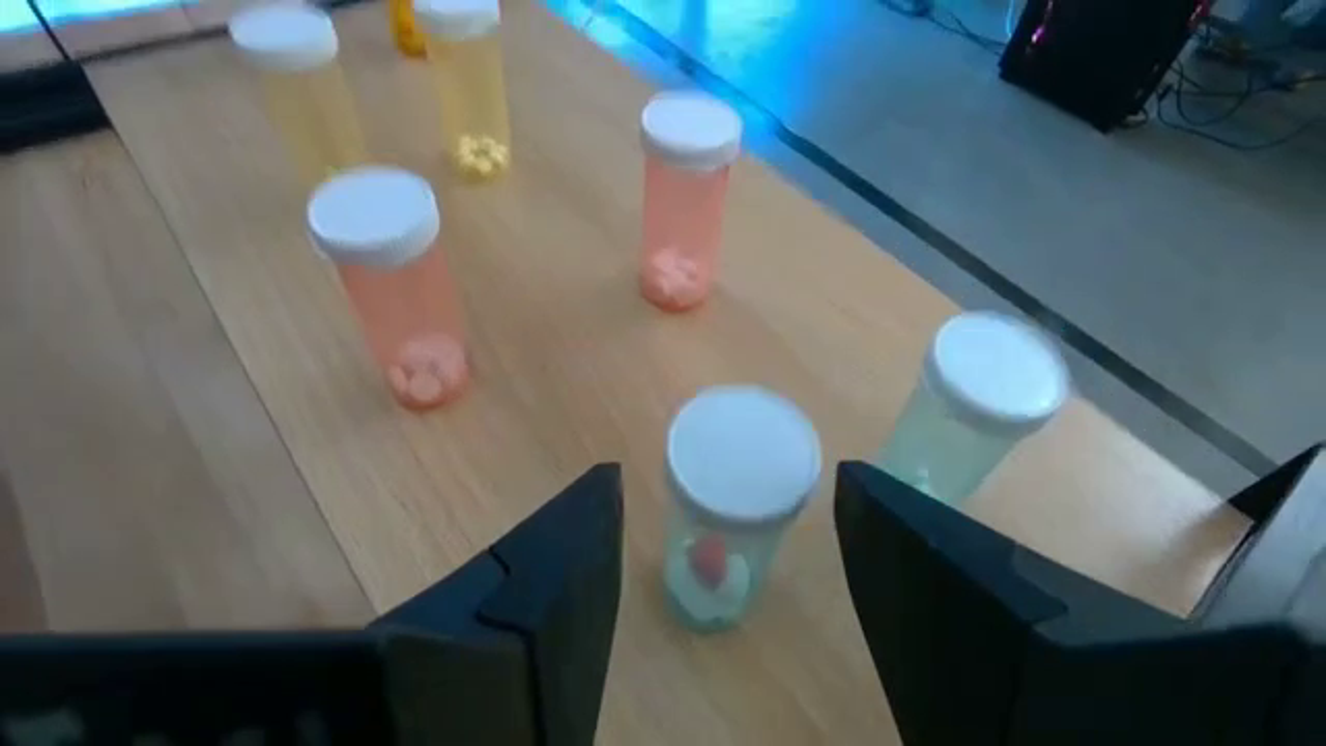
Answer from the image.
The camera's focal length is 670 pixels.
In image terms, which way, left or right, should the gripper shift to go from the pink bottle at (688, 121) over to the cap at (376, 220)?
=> left
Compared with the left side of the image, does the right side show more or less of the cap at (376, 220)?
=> less
